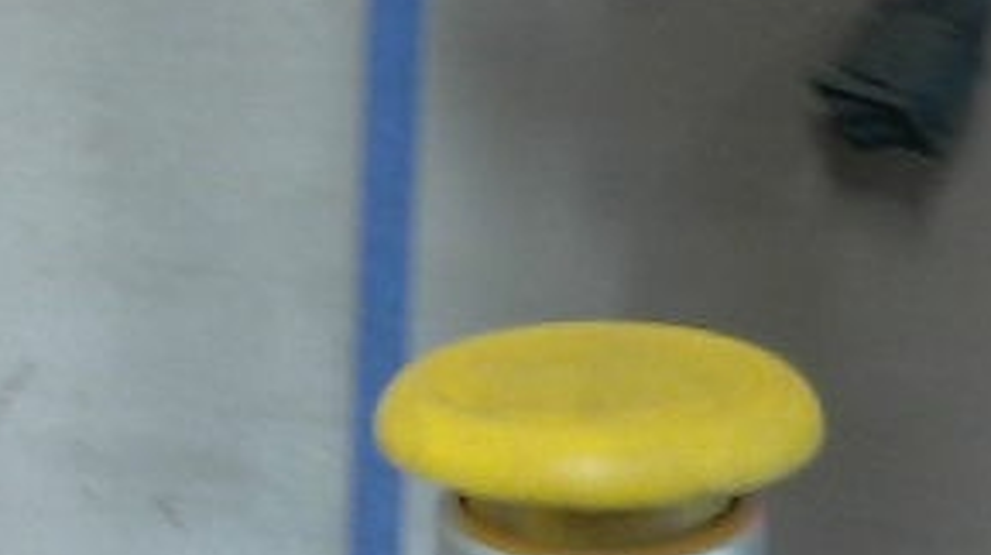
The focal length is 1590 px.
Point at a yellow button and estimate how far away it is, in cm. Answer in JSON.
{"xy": [577, 416], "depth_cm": 13.8}
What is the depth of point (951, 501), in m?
0.296
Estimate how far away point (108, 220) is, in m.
0.288
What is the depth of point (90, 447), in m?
0.297
